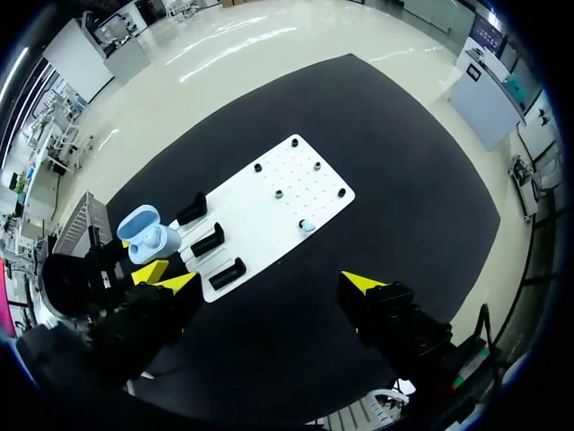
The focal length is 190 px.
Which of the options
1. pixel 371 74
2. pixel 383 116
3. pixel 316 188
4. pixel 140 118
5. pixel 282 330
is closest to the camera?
pixel 282 330

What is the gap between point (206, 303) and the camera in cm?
26.5

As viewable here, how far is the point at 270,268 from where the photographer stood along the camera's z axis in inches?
10.75

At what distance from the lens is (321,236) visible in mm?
279

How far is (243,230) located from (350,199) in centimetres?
17.6

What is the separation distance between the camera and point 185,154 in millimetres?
355

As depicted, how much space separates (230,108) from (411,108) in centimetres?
45.2

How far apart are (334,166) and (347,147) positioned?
0.052 m

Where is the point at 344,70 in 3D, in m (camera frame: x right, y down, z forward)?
(0.190, -0.386, 0.397)

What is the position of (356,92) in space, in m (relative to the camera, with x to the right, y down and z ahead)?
(0.194, -0.284, 0.365)

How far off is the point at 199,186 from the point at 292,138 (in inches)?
7.57

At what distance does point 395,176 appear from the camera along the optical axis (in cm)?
29.3

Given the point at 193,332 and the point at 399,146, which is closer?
the point at 193,332

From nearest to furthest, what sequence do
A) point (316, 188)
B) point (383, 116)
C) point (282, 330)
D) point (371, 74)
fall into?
point (282, 330)
point (316, 188)
point (383, 116)
point (371, 74)

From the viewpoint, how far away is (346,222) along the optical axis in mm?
281

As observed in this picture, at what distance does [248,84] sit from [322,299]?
49.2 cm

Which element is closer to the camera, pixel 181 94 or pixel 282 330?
pixel 282 330

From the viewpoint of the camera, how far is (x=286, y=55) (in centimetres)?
43.6

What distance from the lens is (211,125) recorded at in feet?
1.219

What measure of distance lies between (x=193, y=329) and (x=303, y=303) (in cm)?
19.1

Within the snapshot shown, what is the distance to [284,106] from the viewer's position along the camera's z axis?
0.365 meters

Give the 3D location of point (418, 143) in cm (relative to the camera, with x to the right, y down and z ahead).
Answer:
(30.9, -14.5, 30.9)

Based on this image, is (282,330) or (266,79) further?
(266,79)
